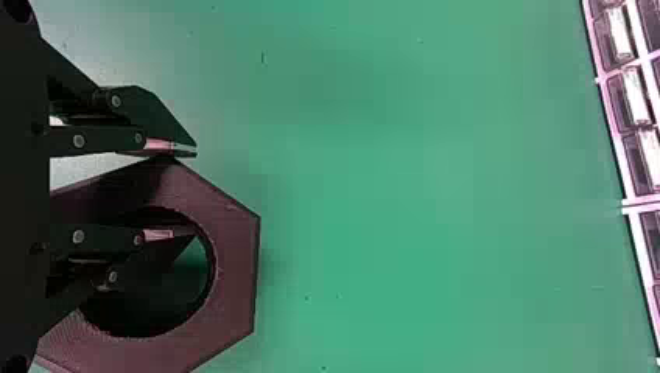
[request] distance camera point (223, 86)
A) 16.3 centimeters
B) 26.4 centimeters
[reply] B
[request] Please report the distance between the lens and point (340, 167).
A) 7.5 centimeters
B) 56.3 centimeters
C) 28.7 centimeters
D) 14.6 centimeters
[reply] C
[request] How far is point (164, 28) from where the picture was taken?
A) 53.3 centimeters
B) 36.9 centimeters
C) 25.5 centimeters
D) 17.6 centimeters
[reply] C
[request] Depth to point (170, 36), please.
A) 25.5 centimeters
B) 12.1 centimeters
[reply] A
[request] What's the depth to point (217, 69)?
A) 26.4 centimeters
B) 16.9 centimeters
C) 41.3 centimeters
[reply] A
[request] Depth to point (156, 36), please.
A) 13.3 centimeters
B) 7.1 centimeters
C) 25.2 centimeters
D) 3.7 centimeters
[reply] C
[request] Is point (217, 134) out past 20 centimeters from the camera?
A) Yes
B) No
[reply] A
